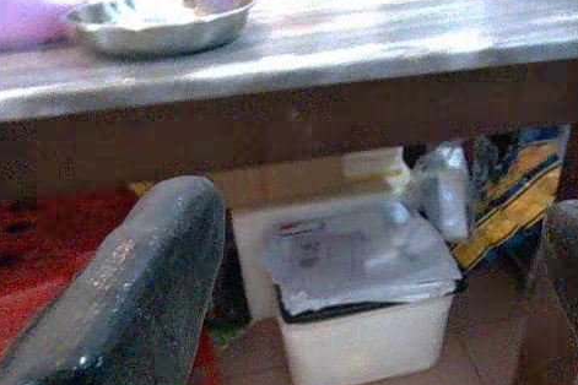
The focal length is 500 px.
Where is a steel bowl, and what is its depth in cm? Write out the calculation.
Pixel: (199, 23)
Endpoints: (72, 31), (246, 17)
Size in pixels = sqrt((246 - 72)^2 + (31 - 17)^2) = 175 px
Physical size: about 13.3 cm
Distance = focal length * physical size / size in pixels = 500 * 13.3 / 175 = 38.0 cm
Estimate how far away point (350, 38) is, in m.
0.435
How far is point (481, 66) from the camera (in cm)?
41.2
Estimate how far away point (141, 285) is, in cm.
6.5
